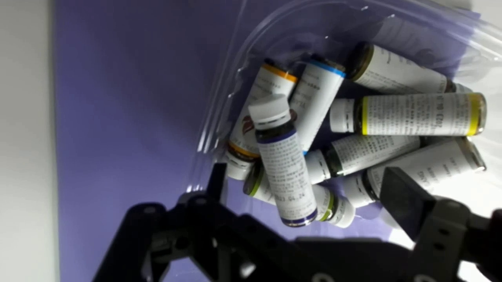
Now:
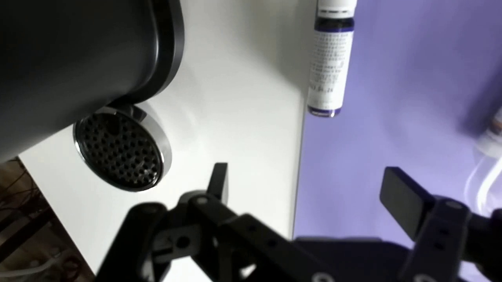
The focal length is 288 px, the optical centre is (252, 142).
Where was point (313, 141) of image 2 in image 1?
[70, 156]
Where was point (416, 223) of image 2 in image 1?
on the gripper
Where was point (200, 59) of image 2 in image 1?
out of view
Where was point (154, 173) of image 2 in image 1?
out of view
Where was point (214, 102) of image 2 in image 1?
out of view
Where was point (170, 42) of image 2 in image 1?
out of view
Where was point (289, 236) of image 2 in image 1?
[57, 281]
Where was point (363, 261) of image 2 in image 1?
on the gripper
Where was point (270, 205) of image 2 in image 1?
[28, 240]
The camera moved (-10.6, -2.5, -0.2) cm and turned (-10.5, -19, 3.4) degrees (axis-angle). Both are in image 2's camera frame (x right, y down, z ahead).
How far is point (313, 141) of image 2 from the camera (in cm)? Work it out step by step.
Same point in image 1: (70, 156)
Lens distortion: small
Without the rotation = (70, 156) rotated by (10.5, 19, -3.4) degrees = (183, 111)
Parallax in x = 183 − 313 = -130 px
Pixels from centre = 183 − 252 = -69 px
Depth = (focal length × move right − pixels from centre × move ahead) ÷ parallax = (288 × (-10.6) − (-69) × (-0.2)) ÷ (-130) = (-3052.8 − 13.8) ÷ (-130) = -3066.6 ÷ (-130) = 23.6 cm
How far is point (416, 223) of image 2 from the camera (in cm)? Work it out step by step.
Same point in image 1: it moves with the camera, so can't triangulate
Estimated depth ≈ 12.9 cm
